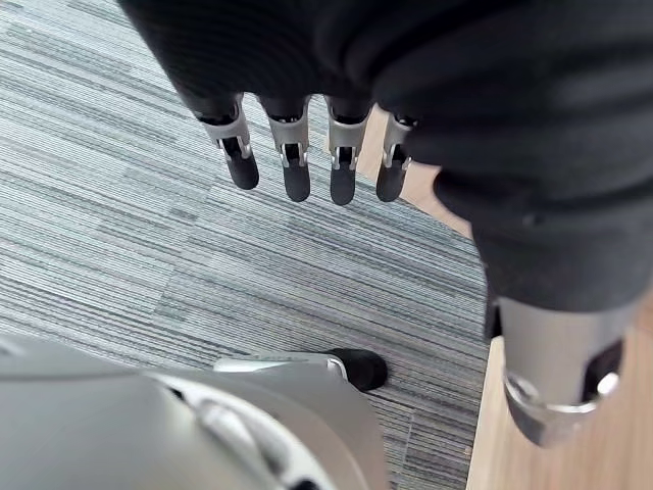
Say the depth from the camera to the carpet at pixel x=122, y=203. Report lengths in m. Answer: Around 0.538 m
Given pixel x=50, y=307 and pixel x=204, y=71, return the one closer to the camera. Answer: Pixel x=204, y=71
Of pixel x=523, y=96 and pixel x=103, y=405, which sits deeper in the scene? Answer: Pixel x=103, y=405
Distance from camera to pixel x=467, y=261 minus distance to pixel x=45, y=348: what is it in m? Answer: Around 0.430 m
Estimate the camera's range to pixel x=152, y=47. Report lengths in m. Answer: Around 0.068 m
